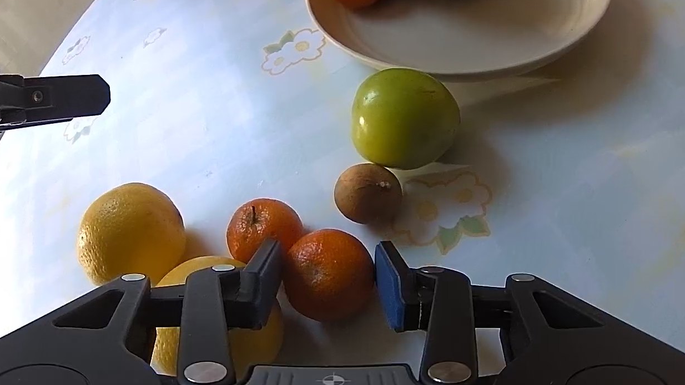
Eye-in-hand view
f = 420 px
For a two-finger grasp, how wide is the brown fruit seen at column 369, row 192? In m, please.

0.030 m

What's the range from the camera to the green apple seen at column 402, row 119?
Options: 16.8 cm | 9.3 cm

16.8 cm

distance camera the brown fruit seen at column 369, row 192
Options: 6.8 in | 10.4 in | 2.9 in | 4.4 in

6.8 in

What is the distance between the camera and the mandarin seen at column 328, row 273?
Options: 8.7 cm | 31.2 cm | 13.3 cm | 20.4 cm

13.3 cm

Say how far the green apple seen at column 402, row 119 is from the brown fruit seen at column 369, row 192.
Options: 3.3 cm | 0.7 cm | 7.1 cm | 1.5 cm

3.3 cm

